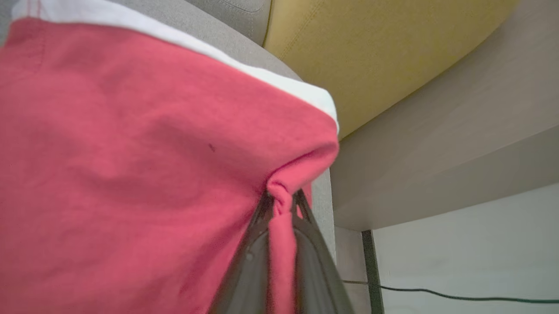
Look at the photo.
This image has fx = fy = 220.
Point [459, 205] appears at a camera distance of 0.556 metres.
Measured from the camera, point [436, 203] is 0.540 metres away.
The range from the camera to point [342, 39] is 0.365 metres.
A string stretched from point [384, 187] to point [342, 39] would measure 0.319 metres.
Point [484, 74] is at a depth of 0.363 metres.
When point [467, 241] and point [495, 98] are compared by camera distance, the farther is point [467, 241].
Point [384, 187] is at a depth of 0.490 metres.
